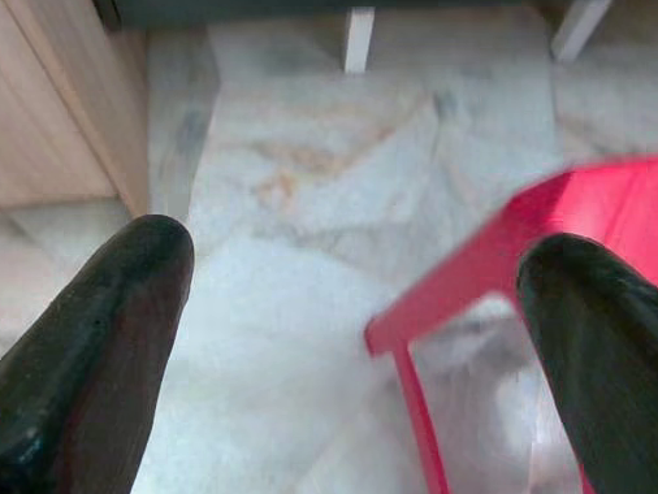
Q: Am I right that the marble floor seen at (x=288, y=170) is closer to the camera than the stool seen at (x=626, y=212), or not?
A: no
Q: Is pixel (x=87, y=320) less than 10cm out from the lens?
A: yes
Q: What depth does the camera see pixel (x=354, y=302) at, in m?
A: 0.779m
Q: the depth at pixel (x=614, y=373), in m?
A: 0.075m
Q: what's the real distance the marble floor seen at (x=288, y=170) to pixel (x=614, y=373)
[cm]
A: 81.1cm
